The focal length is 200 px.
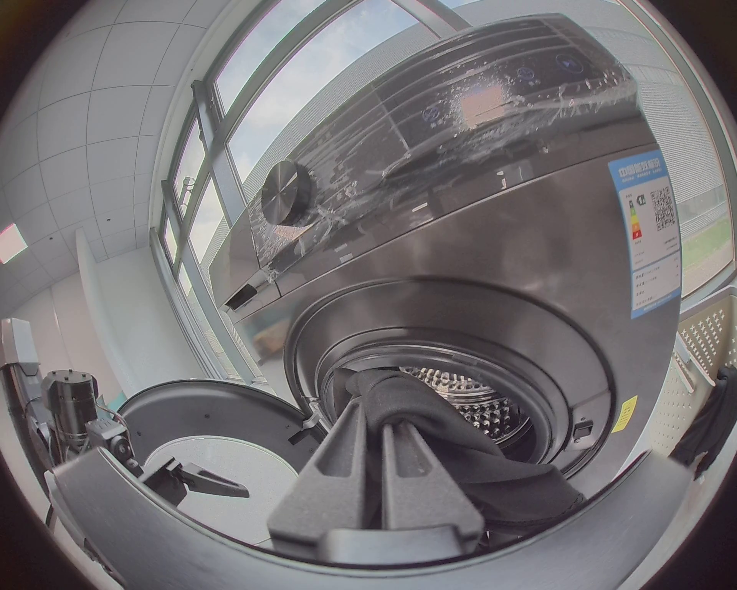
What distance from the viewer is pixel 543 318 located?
0.371 feet

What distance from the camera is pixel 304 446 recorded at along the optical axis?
279 mm

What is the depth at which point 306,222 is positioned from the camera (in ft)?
0.52

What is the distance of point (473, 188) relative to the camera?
104mm

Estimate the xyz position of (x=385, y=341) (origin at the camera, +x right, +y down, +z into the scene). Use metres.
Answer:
(0.015, 0.046, 0.192)

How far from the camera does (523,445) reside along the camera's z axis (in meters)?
0.20

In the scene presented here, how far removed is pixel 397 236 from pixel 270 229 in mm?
135

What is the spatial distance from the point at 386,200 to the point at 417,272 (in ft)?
0.18

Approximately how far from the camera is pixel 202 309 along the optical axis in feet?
6.49

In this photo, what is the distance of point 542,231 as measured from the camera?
3.69 inches

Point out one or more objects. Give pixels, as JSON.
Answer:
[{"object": "smaller yellow sticker", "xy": [625, 413]}]

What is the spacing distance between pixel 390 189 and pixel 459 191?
44mm

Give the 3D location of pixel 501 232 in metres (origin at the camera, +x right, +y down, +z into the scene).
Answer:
(0.081, -0.038, 0.106)

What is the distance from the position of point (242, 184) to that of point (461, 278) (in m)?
1.60

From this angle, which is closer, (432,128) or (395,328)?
(432,128)

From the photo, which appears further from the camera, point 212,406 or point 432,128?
point 212,406

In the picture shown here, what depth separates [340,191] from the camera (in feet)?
0.45

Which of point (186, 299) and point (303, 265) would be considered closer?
point (303, 265)
